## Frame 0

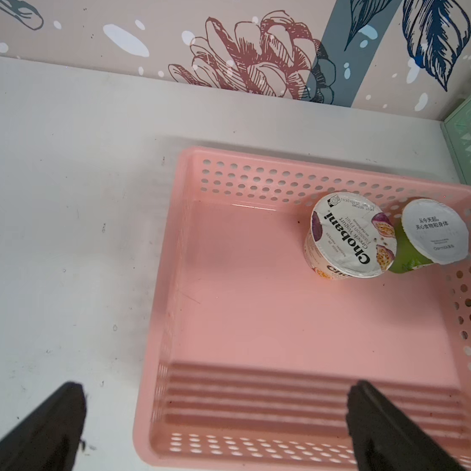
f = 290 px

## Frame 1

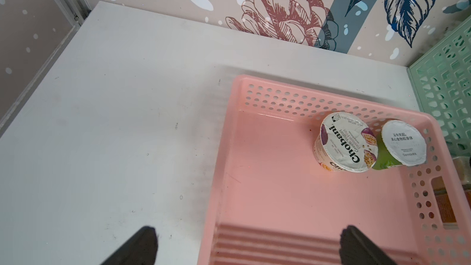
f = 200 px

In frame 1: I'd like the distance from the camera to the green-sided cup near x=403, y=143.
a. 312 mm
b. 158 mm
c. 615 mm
a. 312 mm
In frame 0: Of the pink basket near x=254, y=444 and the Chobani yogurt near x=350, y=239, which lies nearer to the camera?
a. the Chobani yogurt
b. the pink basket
b. the pink basket
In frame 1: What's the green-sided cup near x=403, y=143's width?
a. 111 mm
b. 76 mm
b. 76 mm
